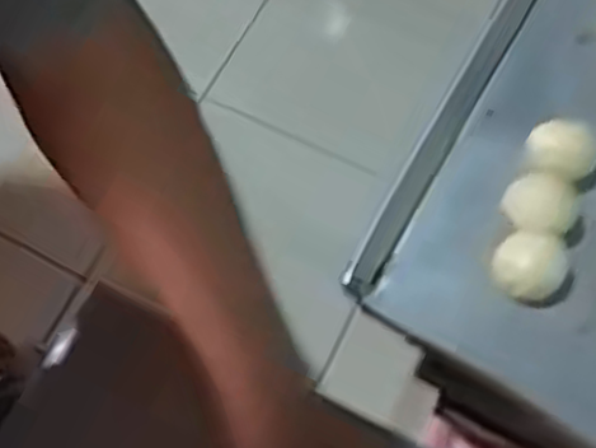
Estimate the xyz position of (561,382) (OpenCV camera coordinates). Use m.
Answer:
(0.143, 0.085, 0.533)

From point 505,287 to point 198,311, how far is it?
0.625 feet

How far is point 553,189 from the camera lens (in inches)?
21.27

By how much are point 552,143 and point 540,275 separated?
0.082 m

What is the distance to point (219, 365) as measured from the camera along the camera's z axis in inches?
17.54

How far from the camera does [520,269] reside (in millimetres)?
529

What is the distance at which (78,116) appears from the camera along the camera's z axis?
0.393 meters

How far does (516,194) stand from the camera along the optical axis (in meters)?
0.552

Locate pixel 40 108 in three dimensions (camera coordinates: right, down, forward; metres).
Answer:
(-0.115, -0.052, 0.395)

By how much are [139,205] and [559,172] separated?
10.09 inches

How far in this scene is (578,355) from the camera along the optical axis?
0.541m

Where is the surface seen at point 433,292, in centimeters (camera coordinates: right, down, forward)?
(7.3, 3.6, 52.3)

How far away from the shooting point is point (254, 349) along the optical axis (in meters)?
0.449

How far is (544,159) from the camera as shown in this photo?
551mm

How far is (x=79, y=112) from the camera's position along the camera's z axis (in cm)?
39.1
